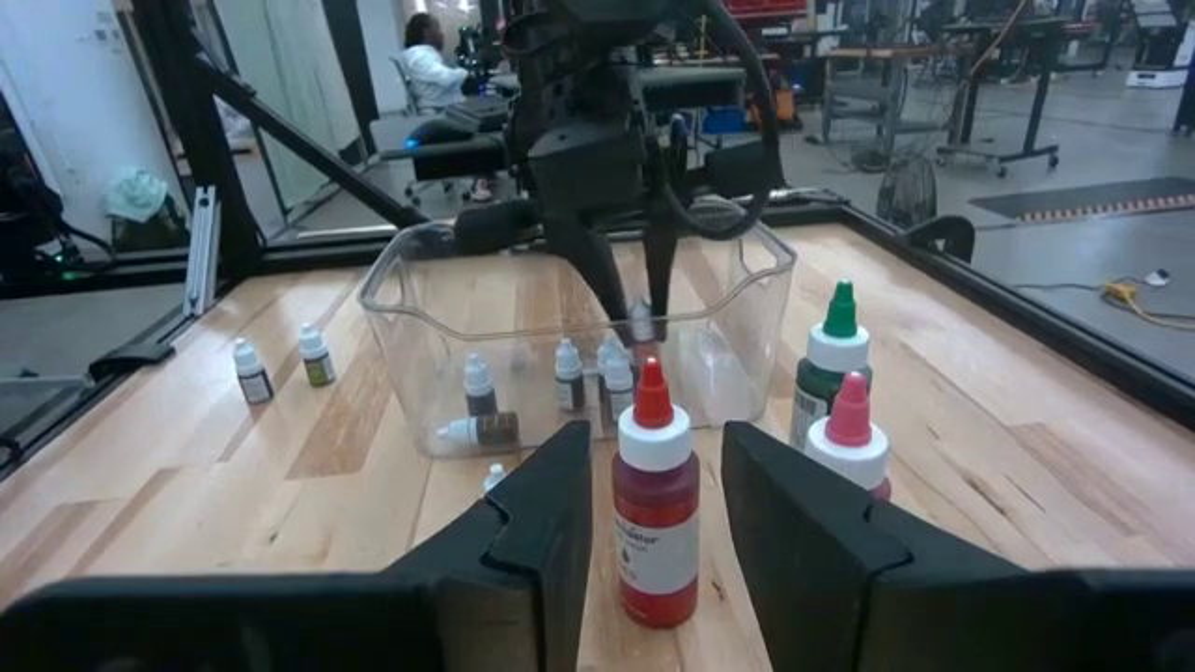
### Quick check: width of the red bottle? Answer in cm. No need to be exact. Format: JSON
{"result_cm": 3}

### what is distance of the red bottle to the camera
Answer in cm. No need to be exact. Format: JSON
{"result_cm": 23}

